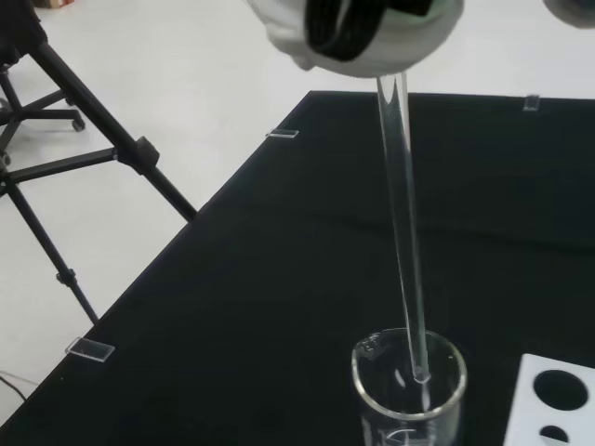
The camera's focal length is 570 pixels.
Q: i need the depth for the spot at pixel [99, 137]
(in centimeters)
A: 279.0cm.
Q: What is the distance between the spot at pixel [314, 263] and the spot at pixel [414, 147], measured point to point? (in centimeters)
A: 25.6cm.
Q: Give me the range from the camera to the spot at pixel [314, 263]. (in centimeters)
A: 59.5cm.
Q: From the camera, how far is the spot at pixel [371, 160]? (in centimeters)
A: 74.6cm.
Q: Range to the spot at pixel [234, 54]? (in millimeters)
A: 3380mm.
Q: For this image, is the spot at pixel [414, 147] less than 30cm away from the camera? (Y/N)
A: N.
